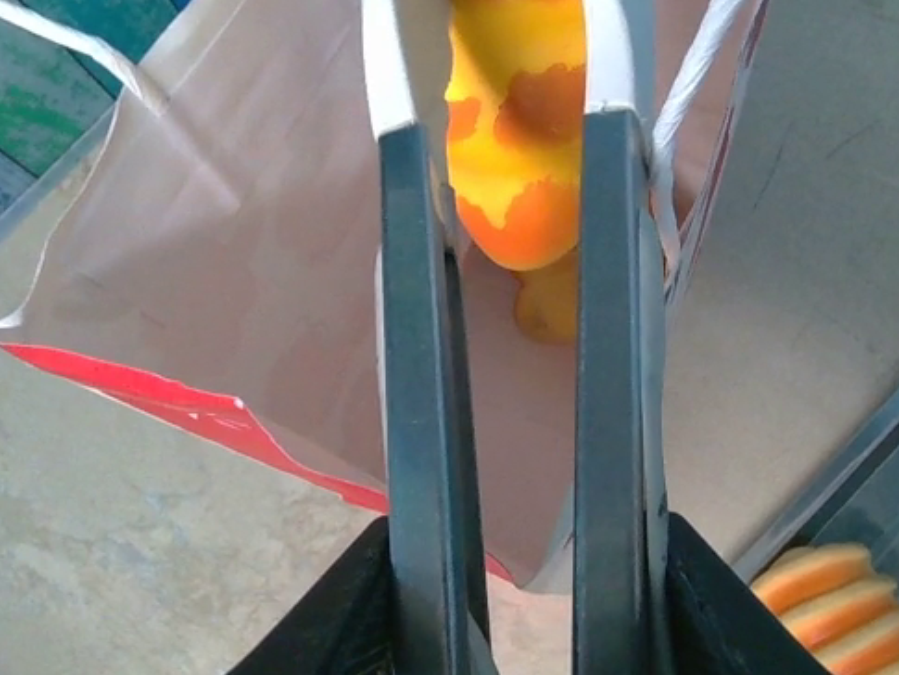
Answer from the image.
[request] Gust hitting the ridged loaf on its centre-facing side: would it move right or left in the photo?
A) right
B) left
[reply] A
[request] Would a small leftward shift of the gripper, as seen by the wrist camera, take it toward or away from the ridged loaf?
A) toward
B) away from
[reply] B
